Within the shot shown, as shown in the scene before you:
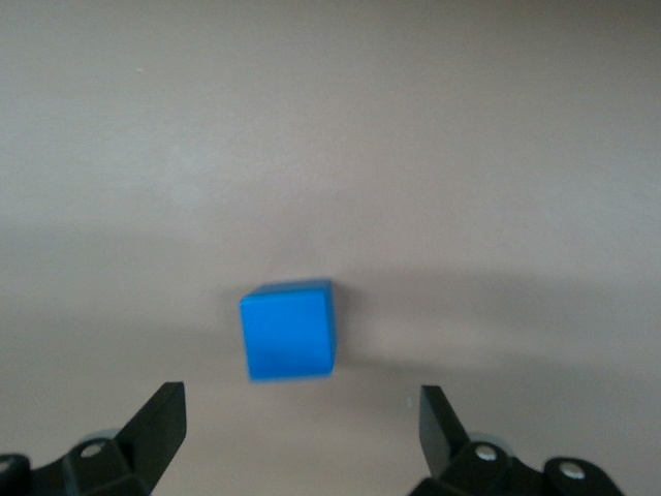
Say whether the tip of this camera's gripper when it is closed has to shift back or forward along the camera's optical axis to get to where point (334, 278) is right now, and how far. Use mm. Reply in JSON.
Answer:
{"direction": "forward", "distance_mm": 107}

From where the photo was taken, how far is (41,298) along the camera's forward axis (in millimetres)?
285

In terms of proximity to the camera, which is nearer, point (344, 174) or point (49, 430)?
point (344, 174)

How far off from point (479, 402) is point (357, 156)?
0.609ft

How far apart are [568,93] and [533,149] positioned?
41mm

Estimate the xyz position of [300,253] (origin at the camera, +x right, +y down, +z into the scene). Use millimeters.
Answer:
(-22, 3, 271)

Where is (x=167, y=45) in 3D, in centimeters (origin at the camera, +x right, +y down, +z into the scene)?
(-11.1, -13.6, 26.6)

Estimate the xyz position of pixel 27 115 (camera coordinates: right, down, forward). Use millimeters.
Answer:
(-212, -93, 275)

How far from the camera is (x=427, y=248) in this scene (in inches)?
10.45

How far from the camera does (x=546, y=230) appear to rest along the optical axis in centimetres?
26.0

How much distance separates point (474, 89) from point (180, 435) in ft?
0.824

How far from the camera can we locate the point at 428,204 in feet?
0.863

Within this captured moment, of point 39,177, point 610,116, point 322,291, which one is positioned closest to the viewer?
point 322,291

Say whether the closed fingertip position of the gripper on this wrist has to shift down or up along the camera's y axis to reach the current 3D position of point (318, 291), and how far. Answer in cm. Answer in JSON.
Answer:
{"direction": "up", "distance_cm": 3.6}

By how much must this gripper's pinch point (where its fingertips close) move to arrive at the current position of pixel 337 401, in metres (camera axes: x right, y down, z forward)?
(0.014, 0.046, 0.114)

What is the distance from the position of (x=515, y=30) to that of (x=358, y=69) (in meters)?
0.102

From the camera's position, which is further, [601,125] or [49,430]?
[49,430]

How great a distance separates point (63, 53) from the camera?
27.0 cm

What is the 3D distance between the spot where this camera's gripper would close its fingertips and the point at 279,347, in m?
0.066

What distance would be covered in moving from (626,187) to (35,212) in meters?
0.400

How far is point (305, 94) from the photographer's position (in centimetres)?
26.3

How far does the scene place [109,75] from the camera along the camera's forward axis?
26.9 cm

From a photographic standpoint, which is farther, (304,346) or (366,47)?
(366,47)

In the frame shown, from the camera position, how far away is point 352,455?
280mm

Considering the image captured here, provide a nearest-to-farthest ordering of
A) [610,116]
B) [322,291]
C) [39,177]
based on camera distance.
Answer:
[322,291]
[610,116]
[39,177]

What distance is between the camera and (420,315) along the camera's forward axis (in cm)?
26.9

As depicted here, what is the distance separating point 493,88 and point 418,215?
0.308 feet
